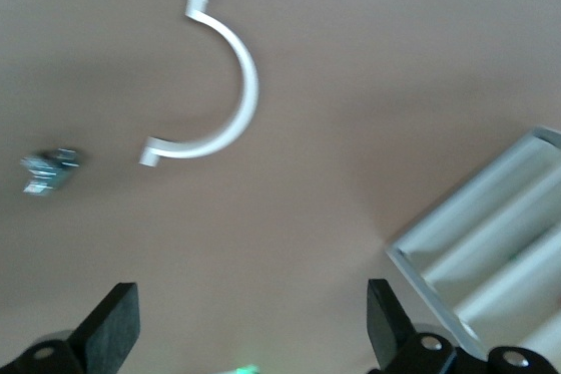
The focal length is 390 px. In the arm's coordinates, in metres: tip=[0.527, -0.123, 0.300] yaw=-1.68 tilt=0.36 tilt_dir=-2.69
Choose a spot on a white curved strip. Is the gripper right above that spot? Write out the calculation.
White curved strip: pixel (157, 147)
Where the gripper would land: (216, 97)
Gap right in the image: about -0.070 m
Gap up in the image: about -0.049 m
Image right, in the arm's axes = (cos(yaw), sin(yaw)) = (cos(-1.68), sin(-1.68)) = (-0.109, -0.994)
Image up, in the arm's axes = (-sin(yaw), cos(yaw)) = (0.994, -0.109)
Move = gap right * image right + gap up * image up = -0.070 * (-0.109, -0.994) + (-0.049) * (0.994, -0.109) = (-0.041, 0.075) m
Goal = tip + move = (0.527, -0.123) + (-0.041, 0.075) = (0.486, -0.048) m
Distance to move = sqrt((-0.041)^2 + 0.075^2) = 0.085 m
Lined up (within 0.02 m)? 0.085 >= 0.02, so no
